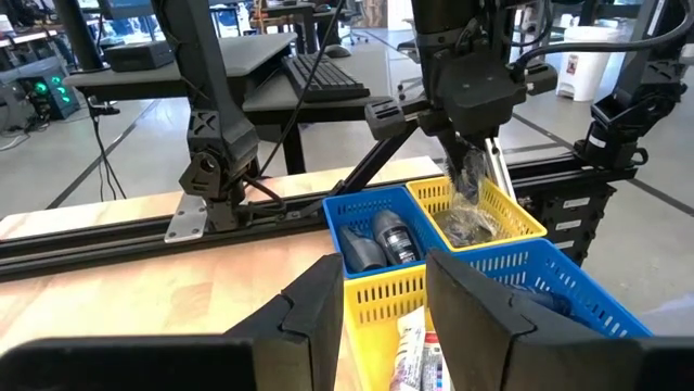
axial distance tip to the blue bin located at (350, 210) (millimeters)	338
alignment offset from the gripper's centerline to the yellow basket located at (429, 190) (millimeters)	right 100 and down 100
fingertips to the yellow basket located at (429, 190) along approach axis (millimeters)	368
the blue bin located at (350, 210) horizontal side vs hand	left
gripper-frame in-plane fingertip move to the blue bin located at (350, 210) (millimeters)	left 10 and down 118
